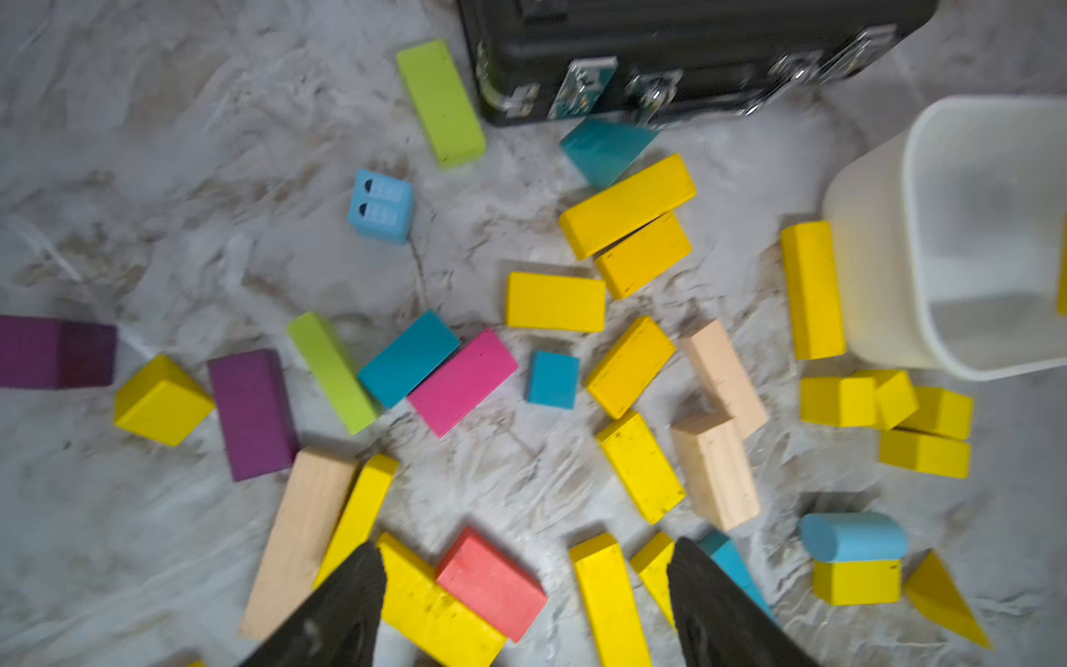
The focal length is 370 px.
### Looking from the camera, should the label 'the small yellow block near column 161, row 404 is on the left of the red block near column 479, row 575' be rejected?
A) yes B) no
B

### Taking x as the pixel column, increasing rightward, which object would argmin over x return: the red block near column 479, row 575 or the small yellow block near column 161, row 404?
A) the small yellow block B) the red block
A

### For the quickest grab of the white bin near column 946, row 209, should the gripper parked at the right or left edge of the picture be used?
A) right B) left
A

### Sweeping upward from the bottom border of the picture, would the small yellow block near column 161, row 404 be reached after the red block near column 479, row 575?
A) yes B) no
A

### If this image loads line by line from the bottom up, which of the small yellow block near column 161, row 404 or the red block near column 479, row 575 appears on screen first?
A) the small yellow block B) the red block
B

